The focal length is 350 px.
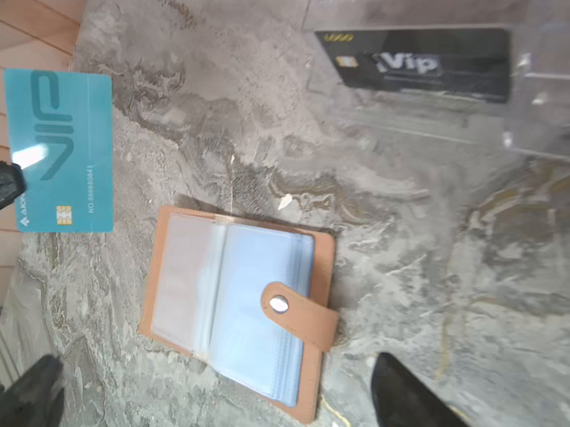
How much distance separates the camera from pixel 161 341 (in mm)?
284

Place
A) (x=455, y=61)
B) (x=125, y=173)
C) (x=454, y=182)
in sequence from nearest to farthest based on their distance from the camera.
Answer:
(x=455, y=61) → (x=454, y=182) → (x=125, y=173)

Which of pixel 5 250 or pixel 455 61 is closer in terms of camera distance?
pixel 455 61

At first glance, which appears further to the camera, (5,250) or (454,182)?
(5,250)

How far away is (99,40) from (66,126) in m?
0.395

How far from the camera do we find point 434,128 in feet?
0.681

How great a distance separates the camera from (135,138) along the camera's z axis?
1.209 feet

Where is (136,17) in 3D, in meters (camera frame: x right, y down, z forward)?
(-0.195, -0.241, 0.409)

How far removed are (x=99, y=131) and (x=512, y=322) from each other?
0.215m

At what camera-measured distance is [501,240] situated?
7.40 inches

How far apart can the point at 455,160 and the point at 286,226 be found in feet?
0.342

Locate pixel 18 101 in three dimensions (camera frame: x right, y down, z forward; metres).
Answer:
(-0.136, -0.053, 0.152)

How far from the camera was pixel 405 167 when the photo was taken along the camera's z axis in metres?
0.213

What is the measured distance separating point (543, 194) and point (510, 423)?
9.4 cm

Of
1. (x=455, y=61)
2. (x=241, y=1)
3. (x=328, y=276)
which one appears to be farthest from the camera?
(x=241, y=1)

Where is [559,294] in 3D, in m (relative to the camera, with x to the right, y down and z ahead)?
(0.112, 0.030, 0.176)

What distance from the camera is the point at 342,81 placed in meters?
0.240

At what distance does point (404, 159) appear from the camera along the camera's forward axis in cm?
21.4

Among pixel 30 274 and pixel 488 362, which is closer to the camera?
pixel 488 362

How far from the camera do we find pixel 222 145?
11.55 inches

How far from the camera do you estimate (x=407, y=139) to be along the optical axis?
0.214m

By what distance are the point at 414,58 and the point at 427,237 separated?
0.285 ft

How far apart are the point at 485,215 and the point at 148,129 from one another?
12.17 inches
